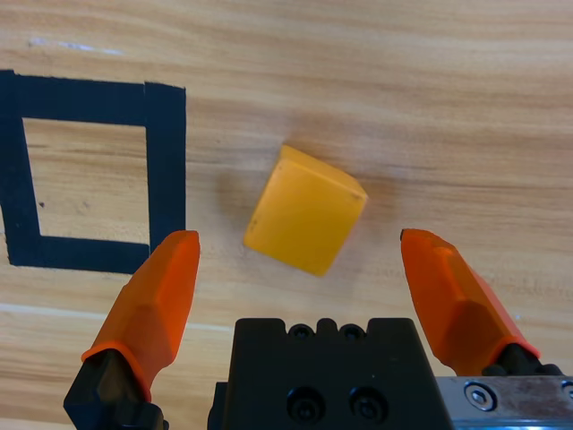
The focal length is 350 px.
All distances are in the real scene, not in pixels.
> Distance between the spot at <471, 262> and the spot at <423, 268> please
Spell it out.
eight centimetres
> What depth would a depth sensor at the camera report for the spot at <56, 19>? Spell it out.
sixteen centimetres
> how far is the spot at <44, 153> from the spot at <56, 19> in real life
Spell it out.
six centimetres
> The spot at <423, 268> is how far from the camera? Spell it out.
thirteen centimetres
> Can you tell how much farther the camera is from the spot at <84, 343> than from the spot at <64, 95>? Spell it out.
five centimetres
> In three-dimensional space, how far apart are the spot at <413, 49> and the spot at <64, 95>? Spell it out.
sixteen centimetres
